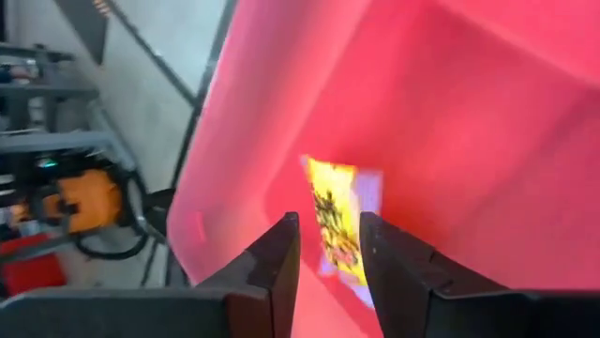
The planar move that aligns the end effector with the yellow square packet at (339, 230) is 0.8 centimeters to the right and 2.4 centimeters down.
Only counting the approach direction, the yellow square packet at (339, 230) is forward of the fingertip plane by 3.6 centimeters.
